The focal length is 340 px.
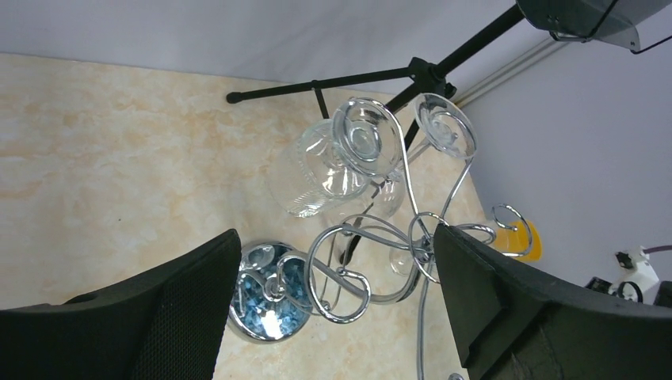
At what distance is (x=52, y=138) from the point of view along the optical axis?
1.372 ft

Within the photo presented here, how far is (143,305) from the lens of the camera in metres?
0.073

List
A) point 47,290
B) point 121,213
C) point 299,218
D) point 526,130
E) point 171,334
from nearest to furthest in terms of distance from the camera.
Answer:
point 171,334, point 47,290, point 121,213, point 299,218, point 526,130

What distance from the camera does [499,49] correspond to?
77.8cm

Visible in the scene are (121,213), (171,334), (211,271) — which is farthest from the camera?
(121,213)

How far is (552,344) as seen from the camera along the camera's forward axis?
68 millimetres

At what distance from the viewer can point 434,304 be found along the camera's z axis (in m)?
0.690

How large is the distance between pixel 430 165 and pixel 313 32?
1.419 feet

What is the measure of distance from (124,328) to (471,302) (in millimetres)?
96

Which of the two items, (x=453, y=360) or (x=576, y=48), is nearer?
(x=453, y=360)

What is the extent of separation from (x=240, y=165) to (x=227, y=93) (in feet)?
0.435

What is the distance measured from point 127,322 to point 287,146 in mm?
558

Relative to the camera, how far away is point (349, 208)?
2.127ft

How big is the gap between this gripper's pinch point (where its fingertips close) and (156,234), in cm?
38.8

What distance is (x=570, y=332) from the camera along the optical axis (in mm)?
63

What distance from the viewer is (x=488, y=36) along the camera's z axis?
388 mm

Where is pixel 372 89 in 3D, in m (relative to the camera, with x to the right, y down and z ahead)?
(0.073, -0.234, 0.797)

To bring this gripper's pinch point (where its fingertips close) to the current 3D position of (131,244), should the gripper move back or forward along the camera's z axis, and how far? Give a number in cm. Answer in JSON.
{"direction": "forward", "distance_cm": 28.0}

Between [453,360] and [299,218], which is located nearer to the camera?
[299,218]

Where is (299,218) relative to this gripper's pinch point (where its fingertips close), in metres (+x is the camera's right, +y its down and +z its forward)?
(-0.070, 0.028, 0.431)

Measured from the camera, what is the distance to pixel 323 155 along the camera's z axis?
244 millimetres

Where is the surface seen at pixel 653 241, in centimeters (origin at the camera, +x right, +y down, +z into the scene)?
(64.7, 10.6, 70.2)

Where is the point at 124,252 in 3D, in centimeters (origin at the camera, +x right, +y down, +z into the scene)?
(-27.0, 7.7, 42.1)

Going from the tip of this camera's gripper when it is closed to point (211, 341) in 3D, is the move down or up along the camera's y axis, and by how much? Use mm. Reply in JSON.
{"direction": "down", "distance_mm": 30}

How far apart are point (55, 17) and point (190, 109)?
0.605 feet

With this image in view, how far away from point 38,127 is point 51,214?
0.111 meters

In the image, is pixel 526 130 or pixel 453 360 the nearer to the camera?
pixel 453 360
